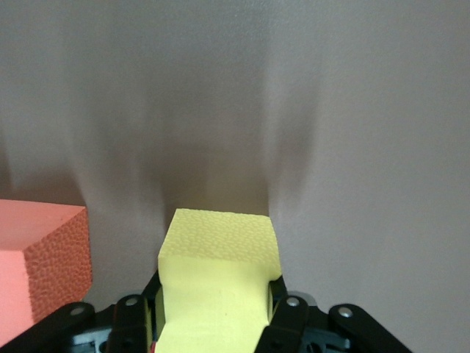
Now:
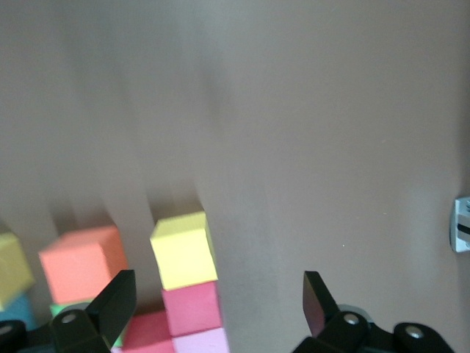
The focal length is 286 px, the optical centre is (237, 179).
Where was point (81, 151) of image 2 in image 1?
[41, 29]
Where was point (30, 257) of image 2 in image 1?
out of view
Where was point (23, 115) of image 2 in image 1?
out of view
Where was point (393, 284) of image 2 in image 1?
out of view
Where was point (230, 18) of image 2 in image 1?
out of view
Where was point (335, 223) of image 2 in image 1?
out of view
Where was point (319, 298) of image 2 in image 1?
on the gripper
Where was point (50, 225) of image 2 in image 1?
out of view
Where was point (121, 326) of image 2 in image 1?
on the gripper
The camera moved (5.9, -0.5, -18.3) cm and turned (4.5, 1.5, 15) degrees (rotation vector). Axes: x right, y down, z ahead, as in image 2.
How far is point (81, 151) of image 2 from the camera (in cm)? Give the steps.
Same point in image 1: (41, 29)
Lens distortion: small
Corrected for the turn = (41, 29) rotated by (-4.5, -1.5, -15) degrees = (7, 109)
Disparity in x = 7 - 81 = -74 px
Pixels from centre = 7 - 237 = -230 px
Depth = (focal length * move right - pixels from centre * move ahead) / disparity = (286 * 5.9 - (-230) * (-18.3)) / (-74) = (1687.4 - 4209) / (-74) = -2521.6 / (-74) = 34.1 cm
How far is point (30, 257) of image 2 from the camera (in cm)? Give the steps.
Same point in image 1: out of view, so can't triangulate
Estimated depth ~ 35.4 cm
